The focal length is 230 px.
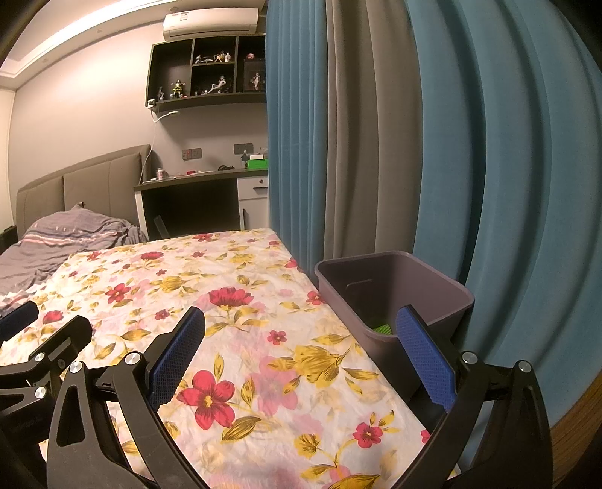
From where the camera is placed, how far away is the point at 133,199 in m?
1.404

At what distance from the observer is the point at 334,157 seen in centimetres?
60.6

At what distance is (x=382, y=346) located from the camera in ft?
0.833

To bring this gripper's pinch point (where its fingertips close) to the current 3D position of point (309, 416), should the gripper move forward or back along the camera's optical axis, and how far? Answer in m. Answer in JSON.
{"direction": "forward", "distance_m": 0.065}

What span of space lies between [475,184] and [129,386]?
466 mm

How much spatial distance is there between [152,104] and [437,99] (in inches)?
71.40

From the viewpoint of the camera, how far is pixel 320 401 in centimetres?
21.2

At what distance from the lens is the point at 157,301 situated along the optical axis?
1.226ft

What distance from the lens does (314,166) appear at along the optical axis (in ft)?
2.189

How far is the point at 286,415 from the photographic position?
0.640ft

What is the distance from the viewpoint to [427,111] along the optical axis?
0.337 meters

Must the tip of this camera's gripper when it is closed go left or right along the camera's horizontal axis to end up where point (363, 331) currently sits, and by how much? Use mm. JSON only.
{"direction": "right", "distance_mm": 80}

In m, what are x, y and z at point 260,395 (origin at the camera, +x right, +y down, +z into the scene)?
(-0.043, 0.167, 0.219)

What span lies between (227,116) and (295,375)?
6.712ft

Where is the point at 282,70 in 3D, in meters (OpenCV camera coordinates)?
(-0.083, -0.877, 0.913)

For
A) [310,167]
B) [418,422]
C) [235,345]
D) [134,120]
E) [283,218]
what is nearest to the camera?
[418,422]

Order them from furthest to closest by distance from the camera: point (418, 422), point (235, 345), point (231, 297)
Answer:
point (231, 297), point (235, 345), point (418, 422)

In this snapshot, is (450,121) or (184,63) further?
(184,63)

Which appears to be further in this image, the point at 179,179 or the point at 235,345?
the point at 179,179

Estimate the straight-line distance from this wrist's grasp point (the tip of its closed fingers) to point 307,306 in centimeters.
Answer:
26.1

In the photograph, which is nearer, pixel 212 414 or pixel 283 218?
pixel 212 414

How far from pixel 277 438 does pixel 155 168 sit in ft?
6.918

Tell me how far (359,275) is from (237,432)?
0.384 metres

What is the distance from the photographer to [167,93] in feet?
4.484

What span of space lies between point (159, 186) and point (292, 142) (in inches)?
36.33

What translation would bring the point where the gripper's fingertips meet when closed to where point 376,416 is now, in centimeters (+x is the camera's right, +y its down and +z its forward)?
(8.0, 14.2, 5.6)

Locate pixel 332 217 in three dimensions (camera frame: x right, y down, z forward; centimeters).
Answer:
(9.4, -8.4, 66.3)
